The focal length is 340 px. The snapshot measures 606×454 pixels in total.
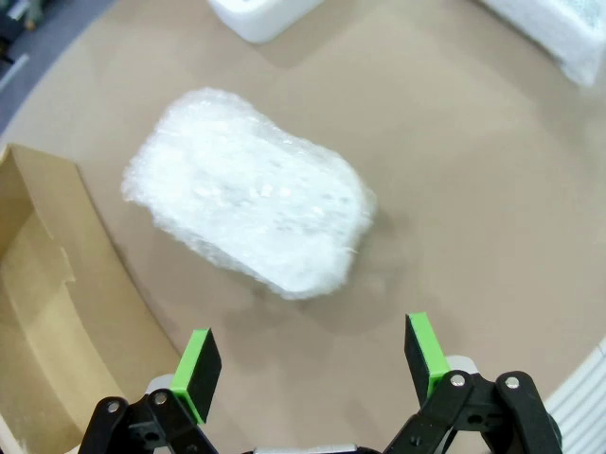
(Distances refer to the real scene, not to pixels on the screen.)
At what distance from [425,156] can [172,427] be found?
0.23m

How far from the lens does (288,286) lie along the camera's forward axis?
0.634ft

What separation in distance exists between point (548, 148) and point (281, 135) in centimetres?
21.2

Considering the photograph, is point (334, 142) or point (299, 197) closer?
point (299, 197)

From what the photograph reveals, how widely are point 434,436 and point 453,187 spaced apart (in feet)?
0.65

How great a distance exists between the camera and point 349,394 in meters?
0.24

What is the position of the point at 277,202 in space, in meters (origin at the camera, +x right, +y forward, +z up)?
(-0.015, 0.191, 0.017)

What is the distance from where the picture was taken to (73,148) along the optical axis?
0.29m

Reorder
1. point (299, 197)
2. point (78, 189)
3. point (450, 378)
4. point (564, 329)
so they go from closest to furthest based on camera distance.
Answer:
1. point (450, 378)
2. point (299, 197)
3. point (564, 329)
4. point (78, 189)

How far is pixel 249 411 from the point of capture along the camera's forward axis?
24.8 cm

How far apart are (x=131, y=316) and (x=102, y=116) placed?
195mm

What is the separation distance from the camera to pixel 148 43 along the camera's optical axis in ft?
0.92

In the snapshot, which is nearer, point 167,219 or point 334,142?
point 167,219

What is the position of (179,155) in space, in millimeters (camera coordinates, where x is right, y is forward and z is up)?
(-74, 189, 45)

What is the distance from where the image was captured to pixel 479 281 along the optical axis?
8.98 inches

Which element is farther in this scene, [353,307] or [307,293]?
[353,307]

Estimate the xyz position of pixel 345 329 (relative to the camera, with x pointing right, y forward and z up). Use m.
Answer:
(0.029, 0.241, -0.070)

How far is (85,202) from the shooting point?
0.26m

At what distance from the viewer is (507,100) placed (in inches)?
9.03

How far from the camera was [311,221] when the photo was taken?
189 mm

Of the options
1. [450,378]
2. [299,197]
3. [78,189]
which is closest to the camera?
[450,378]

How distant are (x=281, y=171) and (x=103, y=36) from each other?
29.7 cm

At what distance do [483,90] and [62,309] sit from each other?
42.9cm
